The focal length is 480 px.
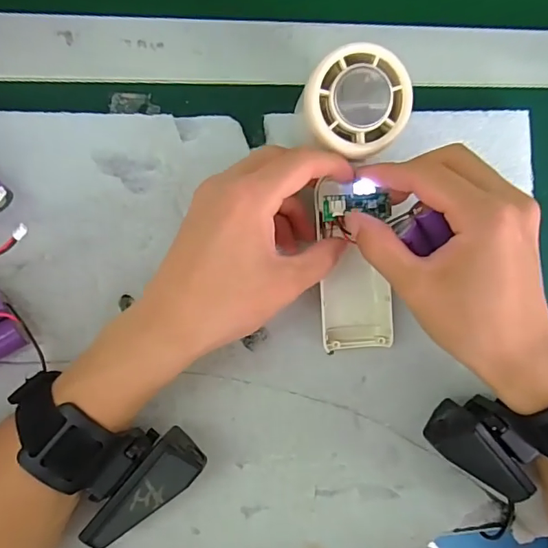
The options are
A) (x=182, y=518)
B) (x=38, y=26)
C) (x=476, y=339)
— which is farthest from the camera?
(x=38, y=26)

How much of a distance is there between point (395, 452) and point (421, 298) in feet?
0.368

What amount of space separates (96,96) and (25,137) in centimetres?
5.1

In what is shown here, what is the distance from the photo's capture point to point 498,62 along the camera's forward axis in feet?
1.148

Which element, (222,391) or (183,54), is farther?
(183,54)

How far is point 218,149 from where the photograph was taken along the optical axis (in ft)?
1.002

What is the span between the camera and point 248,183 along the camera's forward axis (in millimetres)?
241

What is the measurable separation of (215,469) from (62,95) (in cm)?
25.1

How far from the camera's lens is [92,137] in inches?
11.65

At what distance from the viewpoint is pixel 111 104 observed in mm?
308

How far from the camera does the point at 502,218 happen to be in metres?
0.224

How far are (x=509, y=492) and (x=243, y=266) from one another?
0.211m

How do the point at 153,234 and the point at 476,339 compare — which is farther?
the point at 153,234

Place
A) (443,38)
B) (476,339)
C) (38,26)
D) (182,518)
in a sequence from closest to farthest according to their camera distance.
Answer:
(476,339)
(182,518)
(38,26)
(443,38)

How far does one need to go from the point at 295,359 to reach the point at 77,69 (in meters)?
0.228

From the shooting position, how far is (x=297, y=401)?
296 mm

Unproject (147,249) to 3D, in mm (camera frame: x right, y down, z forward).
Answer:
(-76, -14, 291)

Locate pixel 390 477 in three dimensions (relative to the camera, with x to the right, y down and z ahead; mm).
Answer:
(73, 128, 293)

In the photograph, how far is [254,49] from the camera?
0.323m

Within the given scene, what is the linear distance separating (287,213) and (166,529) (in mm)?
200

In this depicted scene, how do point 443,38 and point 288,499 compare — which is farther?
point 443,38

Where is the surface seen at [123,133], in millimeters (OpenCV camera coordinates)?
(-91, -84, 299)

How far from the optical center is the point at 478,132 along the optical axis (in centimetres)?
33.2
